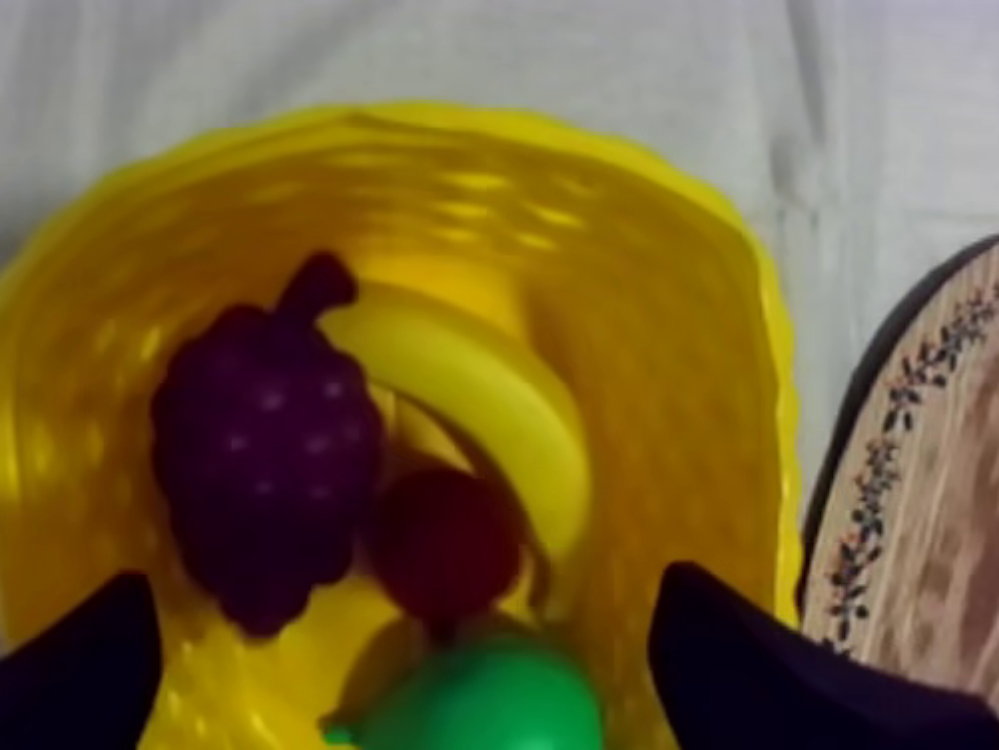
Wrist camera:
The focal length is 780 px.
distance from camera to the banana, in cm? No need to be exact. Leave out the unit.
24

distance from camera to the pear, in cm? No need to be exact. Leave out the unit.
22

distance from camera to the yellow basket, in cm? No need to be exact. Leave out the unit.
19

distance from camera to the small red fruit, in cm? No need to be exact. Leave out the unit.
24

